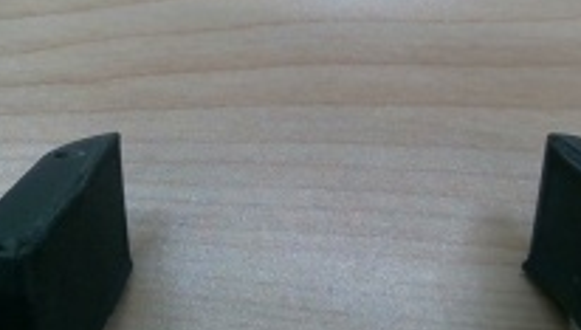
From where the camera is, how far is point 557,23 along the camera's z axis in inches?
5.15

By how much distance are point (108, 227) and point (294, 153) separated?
1.71 inches

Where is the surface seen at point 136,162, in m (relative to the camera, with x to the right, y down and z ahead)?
(-0.029, -0.001, 0.115)

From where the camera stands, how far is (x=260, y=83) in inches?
4.86

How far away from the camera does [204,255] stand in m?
0.107

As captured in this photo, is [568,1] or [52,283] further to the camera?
[568,1]

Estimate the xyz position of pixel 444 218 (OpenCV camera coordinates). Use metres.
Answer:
(0.027, 0.009, 0.111)

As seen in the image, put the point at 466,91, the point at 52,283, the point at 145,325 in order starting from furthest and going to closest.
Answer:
the point at 466,91
the point at 145,325
the point at 52,283

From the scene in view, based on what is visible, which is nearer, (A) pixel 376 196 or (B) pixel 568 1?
(A) pixel 376 196

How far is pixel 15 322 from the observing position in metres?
0.064

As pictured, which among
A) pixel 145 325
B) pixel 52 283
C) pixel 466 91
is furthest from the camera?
pixel 466 91

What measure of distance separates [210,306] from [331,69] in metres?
0.053

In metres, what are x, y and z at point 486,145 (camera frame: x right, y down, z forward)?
(0.037, -0.004, 0.117)

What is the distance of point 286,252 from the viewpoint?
0.107 meters

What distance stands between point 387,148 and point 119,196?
0.172 feet

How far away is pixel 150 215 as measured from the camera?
11.0 centimetres

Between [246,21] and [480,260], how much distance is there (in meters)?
0.068

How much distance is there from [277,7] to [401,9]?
2.7 centimetres

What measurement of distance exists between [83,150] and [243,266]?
0.118 feet

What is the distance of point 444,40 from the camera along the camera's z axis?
0.422 feet

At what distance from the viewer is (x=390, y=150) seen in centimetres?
11.7

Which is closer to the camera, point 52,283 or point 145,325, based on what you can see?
point 52,283

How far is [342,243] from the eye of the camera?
0.108 m
